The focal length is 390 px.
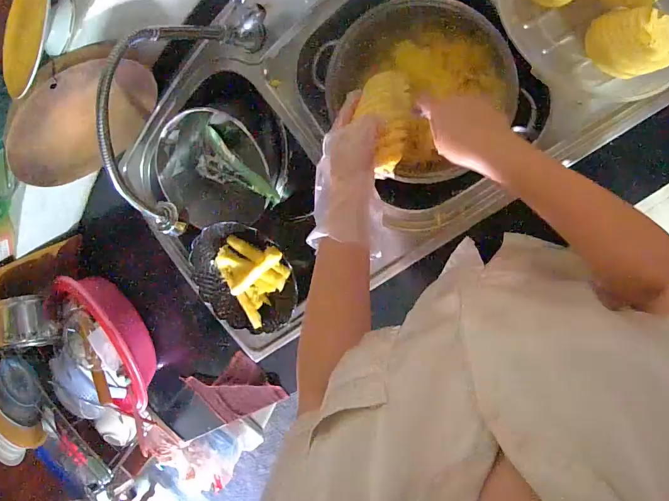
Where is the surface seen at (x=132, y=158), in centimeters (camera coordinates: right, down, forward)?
(-40.2, -17.1, 66.8)

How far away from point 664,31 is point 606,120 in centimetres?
16.9

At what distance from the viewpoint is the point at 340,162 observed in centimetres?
41.9

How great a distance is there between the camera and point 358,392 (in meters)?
0.246

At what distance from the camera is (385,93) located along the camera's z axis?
1.533 ft

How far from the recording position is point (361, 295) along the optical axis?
0.415 meters

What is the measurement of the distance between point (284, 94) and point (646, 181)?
498 mm

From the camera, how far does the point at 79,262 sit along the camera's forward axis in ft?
2.709

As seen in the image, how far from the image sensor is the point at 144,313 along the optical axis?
0.829m

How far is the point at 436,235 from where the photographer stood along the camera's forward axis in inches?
19.47

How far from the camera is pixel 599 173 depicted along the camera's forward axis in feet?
1.231

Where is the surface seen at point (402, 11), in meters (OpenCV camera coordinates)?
(0.075, -0.332, 0.458)

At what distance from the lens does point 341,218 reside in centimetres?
41.0

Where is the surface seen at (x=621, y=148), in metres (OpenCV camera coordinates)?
(0.328, -0.125, 0.351)
